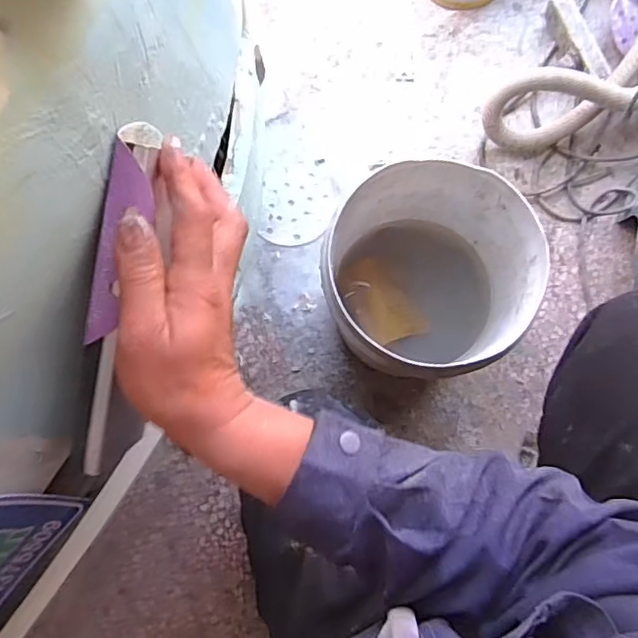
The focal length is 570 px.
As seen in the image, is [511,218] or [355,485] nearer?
[355,485]

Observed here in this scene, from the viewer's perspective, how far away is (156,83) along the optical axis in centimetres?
36.6

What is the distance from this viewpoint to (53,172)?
0.955 feet

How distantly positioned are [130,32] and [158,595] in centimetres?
78.5

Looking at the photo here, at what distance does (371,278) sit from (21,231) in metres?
0.646

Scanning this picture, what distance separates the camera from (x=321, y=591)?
540mm

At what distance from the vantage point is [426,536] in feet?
1.092

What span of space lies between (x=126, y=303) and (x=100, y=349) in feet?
0.163

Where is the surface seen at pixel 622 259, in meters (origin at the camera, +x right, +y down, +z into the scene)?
(0.495, -0.098, 0.938)

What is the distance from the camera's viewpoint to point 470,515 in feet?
1.148

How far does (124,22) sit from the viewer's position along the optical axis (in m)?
0.314

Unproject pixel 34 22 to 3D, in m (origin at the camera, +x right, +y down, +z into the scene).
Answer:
(-0.129, -0.135, 0.261)

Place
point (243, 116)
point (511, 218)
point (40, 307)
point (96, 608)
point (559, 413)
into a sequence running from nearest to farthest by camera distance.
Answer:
point (40, 307)
point (559, 413)
point (243, 116)
point (511, 218)
point (96, 608)

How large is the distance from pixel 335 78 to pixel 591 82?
1.353 feet

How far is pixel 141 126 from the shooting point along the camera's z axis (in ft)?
1.169

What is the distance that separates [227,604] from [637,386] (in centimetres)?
67.1

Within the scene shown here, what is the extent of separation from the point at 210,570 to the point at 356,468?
0.614 m

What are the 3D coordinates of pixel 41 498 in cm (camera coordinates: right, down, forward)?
(-18.6, 12.1, 38.6)

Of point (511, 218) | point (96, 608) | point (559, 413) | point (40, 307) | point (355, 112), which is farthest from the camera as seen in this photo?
point (355, 112)

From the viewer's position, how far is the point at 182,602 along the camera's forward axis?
2.777 ft

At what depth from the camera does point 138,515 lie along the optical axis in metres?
0.865

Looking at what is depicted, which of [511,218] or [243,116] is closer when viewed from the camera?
[243,116]

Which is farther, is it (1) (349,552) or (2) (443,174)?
(2) (443,174)
